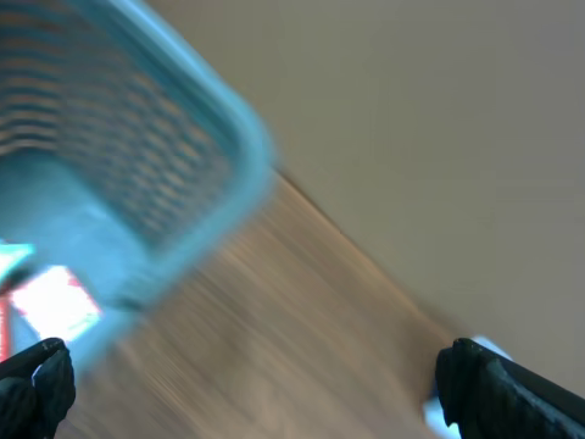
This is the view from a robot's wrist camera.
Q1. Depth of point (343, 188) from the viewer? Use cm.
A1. 63.9 centimetres

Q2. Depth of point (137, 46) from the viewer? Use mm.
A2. 316 millimetres

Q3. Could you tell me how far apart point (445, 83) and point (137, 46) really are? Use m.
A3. 0.339 metres

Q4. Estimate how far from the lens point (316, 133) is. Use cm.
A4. 60.3 centimetres

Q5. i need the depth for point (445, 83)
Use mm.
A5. 467 millimetres

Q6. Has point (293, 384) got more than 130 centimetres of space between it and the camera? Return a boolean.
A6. False

